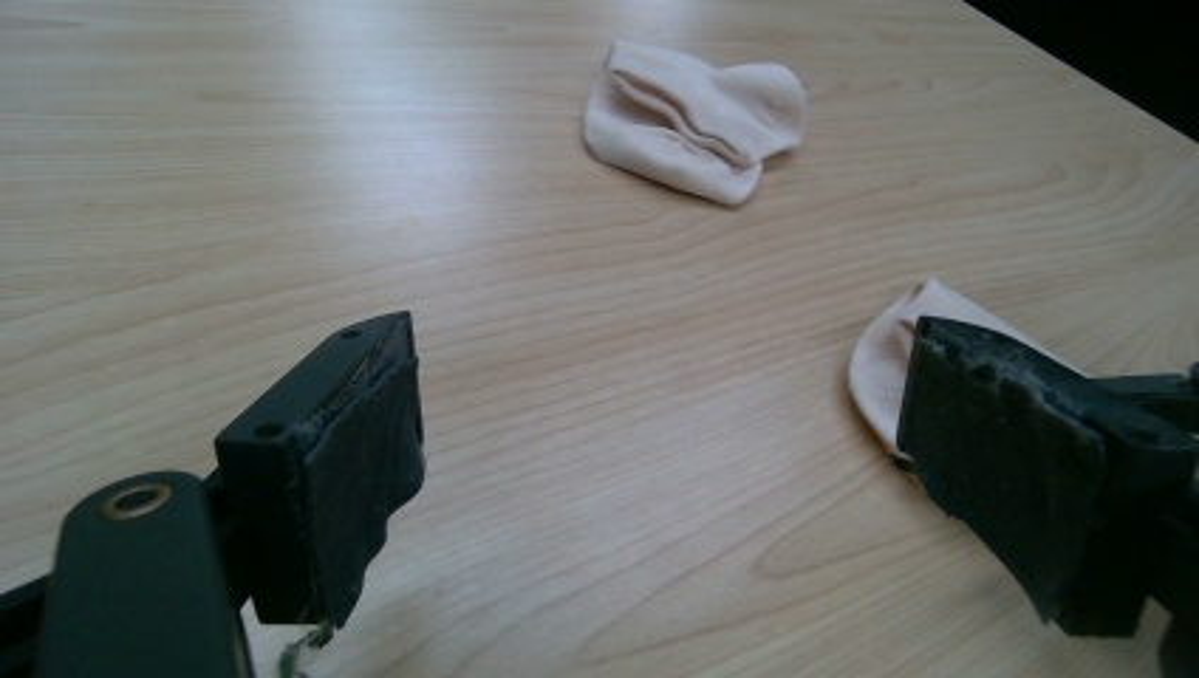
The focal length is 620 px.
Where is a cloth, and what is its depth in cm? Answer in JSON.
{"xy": [688, 120], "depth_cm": 26.6}
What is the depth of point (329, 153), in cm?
21.7
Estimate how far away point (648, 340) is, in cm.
19.5
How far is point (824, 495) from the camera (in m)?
0.17
